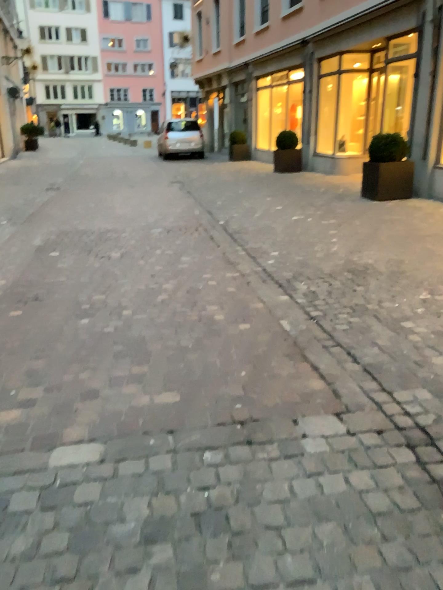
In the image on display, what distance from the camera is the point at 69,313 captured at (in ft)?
11.5

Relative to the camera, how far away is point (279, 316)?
345 cm

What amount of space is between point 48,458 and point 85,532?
45cm

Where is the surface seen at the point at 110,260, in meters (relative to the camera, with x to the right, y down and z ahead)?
(-1.09, -0.28, 4.90)

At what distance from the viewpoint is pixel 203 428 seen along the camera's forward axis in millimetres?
2152

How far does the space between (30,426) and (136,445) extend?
0.52 metres

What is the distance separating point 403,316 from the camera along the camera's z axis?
338cm

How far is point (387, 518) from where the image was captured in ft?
5.49

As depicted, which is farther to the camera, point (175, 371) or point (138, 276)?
point (138, 276)

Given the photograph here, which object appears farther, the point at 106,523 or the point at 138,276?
the point at 138,276

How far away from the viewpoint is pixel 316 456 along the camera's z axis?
1978 mm

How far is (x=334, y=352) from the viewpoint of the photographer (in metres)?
2.90

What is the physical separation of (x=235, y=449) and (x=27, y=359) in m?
1.45

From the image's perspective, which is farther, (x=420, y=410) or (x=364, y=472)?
(x=420, y=410)

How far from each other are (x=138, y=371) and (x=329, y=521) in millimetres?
1340

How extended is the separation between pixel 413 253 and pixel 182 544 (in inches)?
159

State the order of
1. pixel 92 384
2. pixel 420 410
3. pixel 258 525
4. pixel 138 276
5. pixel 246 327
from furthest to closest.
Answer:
1. pixel 138 276
2. pixel 246 327
3. pixel 92 384
4. pixel 420 410
5. pixel 258 525

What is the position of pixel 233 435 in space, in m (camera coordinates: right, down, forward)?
(0.05, 0.63, 2.10)

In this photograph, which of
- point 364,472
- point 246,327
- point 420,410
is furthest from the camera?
point 246,327

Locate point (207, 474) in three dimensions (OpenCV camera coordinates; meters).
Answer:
(-0.05, 0.71, 1.87)

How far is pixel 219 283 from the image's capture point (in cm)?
416

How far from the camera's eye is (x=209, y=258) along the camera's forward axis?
495 cm

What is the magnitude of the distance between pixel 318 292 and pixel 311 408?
1.71 metres
